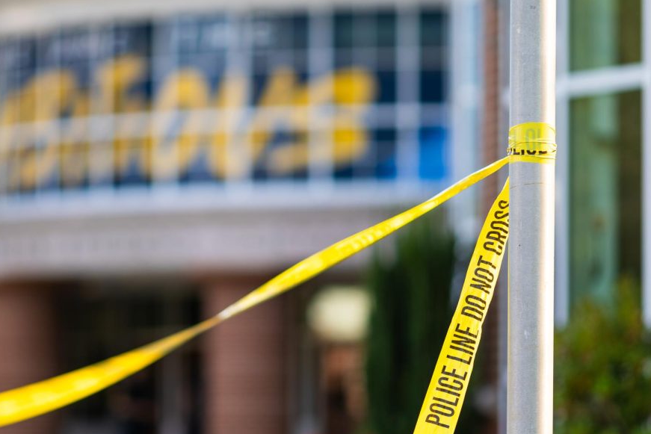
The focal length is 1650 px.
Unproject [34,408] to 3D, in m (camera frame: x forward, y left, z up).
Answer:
(6.56, 1.17, -0.77)

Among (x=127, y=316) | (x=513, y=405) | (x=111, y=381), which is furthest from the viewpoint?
(x=127, y=316)

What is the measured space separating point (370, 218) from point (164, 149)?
11.4 feet

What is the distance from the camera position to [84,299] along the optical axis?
101 feet

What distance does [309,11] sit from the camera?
25.9m

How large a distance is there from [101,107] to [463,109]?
1014cm

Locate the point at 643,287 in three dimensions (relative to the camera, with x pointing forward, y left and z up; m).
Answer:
(11.88, -2.28, -0.51)

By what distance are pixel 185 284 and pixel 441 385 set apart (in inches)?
938

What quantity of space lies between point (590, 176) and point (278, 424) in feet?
45.5

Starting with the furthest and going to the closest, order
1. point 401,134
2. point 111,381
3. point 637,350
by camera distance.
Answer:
point 401,134 > point 637,350 > point 111,381

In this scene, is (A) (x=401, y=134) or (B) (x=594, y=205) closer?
(B) (x=594, y=205)

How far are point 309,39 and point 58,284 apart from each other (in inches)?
241

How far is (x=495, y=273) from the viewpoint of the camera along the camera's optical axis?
19.2 feet

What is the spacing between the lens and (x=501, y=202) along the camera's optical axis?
5992 mm

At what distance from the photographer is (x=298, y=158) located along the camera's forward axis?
83.4 feet

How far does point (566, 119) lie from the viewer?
12.7m

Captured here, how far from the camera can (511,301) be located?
17.9ft

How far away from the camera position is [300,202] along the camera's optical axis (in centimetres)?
2513

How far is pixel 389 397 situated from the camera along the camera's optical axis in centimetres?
1458

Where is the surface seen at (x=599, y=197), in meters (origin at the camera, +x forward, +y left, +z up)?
(12.35, -2.05, 0.14)

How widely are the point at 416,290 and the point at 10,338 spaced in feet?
47.4

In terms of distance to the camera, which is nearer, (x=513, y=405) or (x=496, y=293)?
(x=513, y=405)

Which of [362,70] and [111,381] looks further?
[362,70]
